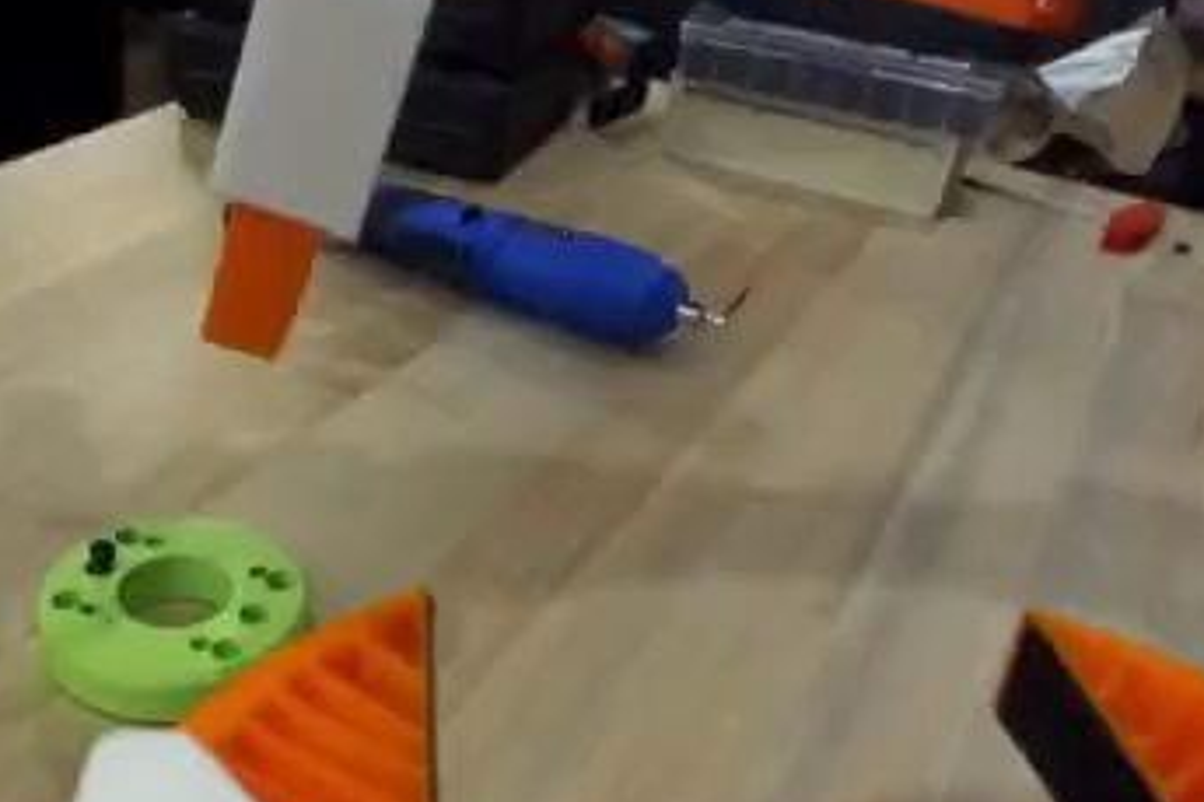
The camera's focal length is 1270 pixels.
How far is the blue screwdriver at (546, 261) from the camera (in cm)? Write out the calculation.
Physical size ≈ 4.5 cm
Opposite edges: (528, 318), (558, 228)
Size in the image = √((558 - 528)² + (318 - 228)²) = 95 px
Distance from the camera = focal length × physical size / size in the image = 1270 × 4.5 / 95 = 60.2 cm
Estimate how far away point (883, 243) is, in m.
0.760
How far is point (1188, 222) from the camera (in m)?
0.832
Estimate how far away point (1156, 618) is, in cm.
48.5
